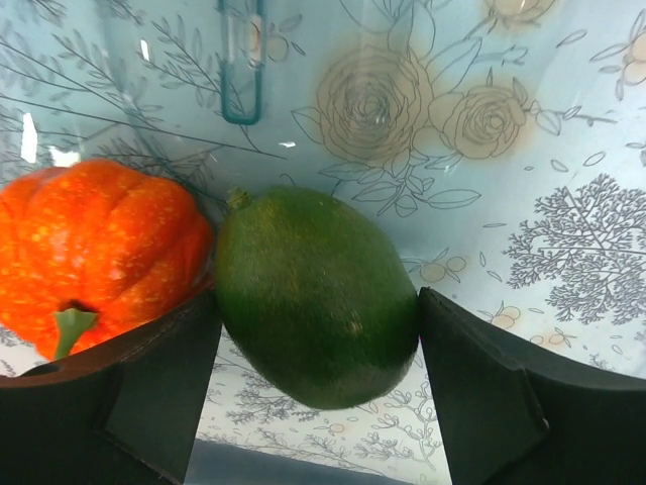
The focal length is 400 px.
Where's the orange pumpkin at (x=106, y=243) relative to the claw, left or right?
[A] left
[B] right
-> [A]
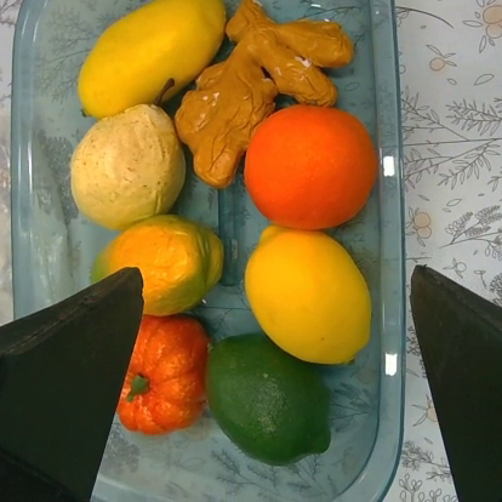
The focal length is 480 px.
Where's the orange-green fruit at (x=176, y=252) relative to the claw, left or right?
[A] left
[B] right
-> [A]
